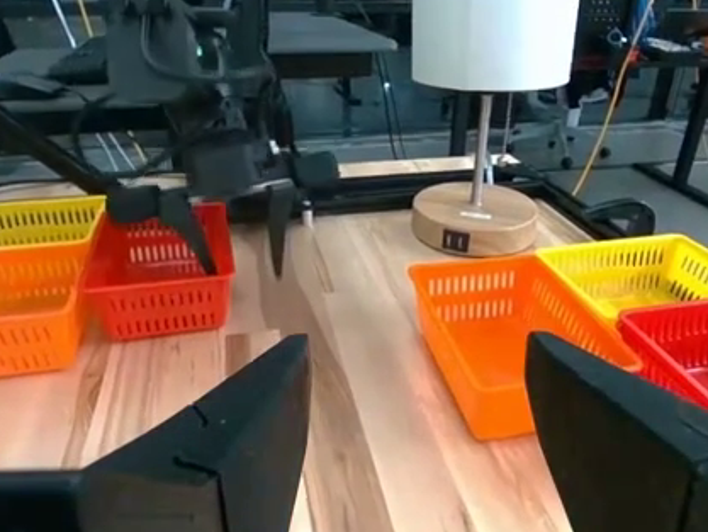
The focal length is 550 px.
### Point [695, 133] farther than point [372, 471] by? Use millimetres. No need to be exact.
It's 2553 mm deeper.

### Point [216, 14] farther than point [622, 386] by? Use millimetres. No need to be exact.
It's 278 mm deeper.

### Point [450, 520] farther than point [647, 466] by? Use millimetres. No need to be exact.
It's 238 mm deeper.

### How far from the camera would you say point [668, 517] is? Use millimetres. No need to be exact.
It's 63 mm away.

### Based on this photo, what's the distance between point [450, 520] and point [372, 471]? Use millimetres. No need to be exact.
Around 54 mm, point to point.

